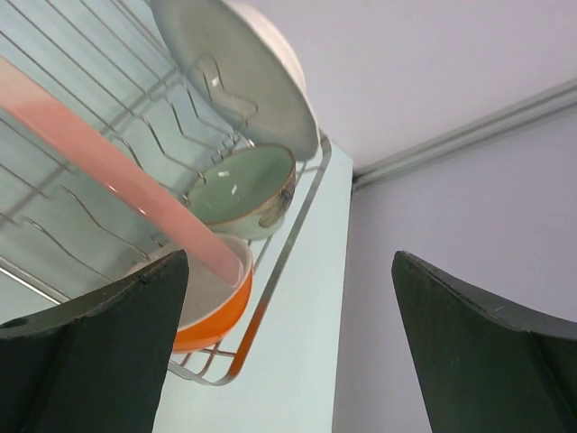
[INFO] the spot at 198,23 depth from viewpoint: 12.4 inches
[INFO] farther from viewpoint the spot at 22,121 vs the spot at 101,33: the spot at 101,33
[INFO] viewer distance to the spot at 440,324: 4.0 inches
